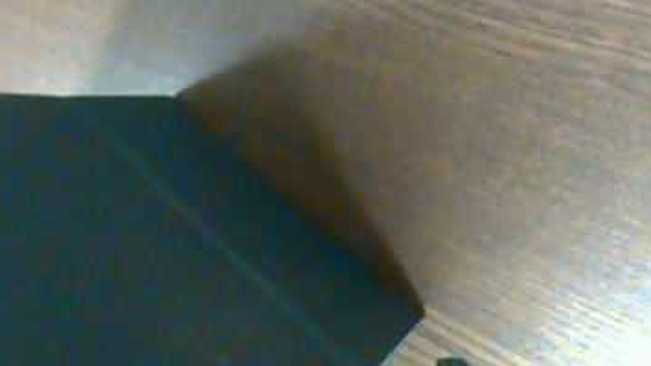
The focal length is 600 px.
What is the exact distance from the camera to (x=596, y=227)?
0.269 metres

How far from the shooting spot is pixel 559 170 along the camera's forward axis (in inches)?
10.74

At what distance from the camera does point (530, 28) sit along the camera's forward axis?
26.9cm

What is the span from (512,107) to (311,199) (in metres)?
0.120

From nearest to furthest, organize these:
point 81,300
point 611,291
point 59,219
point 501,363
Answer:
point 81,300 → point 59,219 → point 611,291 → point 501,363

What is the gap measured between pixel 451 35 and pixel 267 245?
135 mm

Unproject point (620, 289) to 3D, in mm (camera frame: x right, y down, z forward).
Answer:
(134, 48, 269)

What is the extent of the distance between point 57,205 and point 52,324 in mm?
61

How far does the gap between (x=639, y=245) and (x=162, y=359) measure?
0.205 meters

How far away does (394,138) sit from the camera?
1.010 feet

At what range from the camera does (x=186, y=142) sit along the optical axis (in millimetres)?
334

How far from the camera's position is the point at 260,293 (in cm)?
25.9

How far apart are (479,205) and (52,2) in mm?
318

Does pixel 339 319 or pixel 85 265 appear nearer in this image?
pixel 85 265

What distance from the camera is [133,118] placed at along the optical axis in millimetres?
322

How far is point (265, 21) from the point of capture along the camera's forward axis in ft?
1.089

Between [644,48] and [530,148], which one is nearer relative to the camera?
[644,48]

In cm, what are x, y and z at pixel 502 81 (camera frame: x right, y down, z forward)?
(8.3, -4.8, 27.8)

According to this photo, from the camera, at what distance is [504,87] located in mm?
278

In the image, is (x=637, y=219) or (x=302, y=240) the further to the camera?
(x=302, y=240)

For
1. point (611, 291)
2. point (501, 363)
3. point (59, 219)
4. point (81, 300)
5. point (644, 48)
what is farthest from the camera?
point (501, 363)

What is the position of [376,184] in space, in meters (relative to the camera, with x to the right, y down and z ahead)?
(0.027, 0.001, 0.317)

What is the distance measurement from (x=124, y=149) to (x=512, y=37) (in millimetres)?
193
